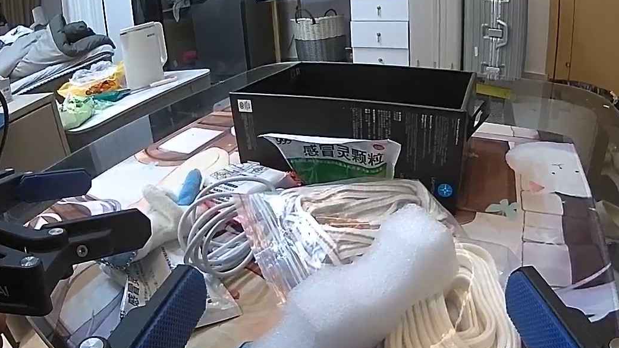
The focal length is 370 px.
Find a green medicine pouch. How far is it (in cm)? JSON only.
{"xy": [339, 161], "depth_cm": 22.6}
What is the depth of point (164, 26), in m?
2.554
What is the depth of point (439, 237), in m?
0.133
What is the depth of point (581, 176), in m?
0.284
